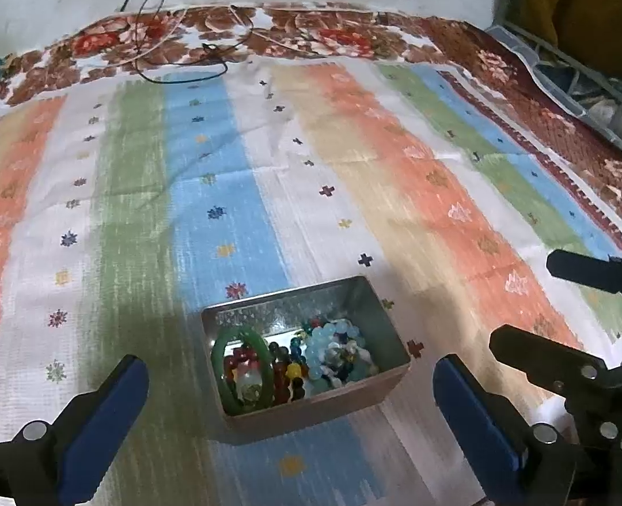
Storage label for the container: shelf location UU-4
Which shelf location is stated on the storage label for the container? Shelf location UU-4
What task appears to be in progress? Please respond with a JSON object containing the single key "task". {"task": "reaching with a gripper toward an open container of beaded jewellery"}
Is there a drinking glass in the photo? No, there is no drinking glass in the photo.
How far are the striped cloth at (227, 169) and the small metal tin at (313, 408) from each other? Reply in plain English. Straight-line distance, the striped cloth at (227, 169) to the small metal tin at (313, 408): 338 mm.
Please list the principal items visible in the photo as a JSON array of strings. ["open rectangular container", "green bangle", "beaded jewellery", "striped cloth", "floral-patterned fabric", "dark cable", "gripper jaws"]
